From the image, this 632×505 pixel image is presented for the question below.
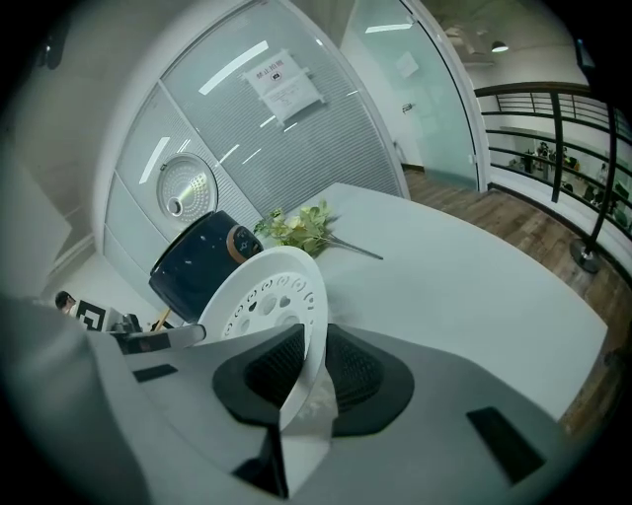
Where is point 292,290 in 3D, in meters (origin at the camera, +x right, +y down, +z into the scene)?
(-0.021, 0.043, 0.159)

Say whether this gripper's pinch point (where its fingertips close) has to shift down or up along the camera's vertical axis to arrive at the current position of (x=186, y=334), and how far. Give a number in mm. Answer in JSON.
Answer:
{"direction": "down", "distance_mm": 51}

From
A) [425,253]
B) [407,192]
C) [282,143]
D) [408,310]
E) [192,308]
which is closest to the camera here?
[408,310]

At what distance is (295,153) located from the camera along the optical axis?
894 mm

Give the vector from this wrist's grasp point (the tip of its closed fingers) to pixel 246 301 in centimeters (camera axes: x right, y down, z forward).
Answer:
(-8.6, 1.8, 8.9)

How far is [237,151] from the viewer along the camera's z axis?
0.856 meters

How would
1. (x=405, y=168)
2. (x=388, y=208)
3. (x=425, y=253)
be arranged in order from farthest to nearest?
(x=405, y=168) → (x=388, y=208) → (x=425, y=253)

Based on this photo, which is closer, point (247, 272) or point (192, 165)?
point (247, 272)

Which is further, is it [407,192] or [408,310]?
[407,192]

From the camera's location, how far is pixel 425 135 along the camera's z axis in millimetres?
1237

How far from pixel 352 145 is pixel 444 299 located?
1.076 m

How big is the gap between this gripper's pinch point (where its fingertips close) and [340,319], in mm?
102

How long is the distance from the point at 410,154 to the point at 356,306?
8.577 ft

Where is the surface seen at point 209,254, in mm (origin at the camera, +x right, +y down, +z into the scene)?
(-195, 7, 251)

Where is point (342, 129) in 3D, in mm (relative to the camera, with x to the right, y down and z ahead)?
(197, -802, 808)

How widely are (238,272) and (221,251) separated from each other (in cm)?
10.5

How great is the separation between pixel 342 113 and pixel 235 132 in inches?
28.34

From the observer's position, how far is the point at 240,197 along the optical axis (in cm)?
103.7

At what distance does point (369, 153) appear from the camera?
89.4cm

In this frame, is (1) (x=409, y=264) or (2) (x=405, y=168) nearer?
(1) (x=409, y=264)

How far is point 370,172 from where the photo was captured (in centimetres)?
96.7

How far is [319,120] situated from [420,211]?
3.104 ft

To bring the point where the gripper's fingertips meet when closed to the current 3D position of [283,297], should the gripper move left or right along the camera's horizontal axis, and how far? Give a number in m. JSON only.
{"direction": "left", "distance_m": 0.025}

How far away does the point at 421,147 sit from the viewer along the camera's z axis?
1444 millimetres

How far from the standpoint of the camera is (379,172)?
0.966 meters

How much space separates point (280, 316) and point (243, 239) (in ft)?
0.734

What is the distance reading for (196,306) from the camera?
9.59 inches
